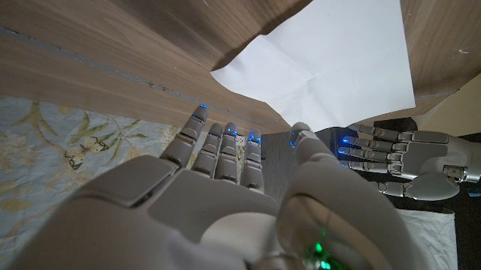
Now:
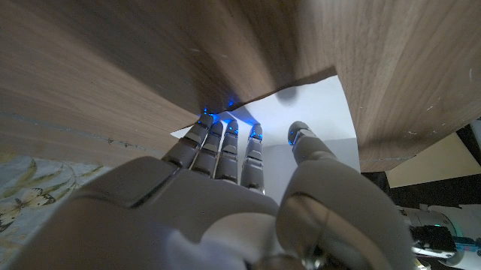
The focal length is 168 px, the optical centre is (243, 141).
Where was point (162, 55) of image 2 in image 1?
out of view
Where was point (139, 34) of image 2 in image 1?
out of view
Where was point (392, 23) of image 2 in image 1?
out of view
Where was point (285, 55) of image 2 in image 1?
out of view
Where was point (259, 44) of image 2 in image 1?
out of view
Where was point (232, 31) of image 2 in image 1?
out of view
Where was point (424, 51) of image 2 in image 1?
out of view
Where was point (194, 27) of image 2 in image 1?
out of view
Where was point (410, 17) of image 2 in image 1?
out of view
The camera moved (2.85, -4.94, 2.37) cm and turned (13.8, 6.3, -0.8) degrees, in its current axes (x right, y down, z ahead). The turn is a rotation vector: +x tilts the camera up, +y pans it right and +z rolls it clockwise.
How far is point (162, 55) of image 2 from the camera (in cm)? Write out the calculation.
In image 1: out of view, so can't triangulate
Depth by eye ≈ 8.8 cm
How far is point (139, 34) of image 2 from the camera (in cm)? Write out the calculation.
In image 1: out of view, so can't triangulate
Depth by eye ≈ 7.8 cm
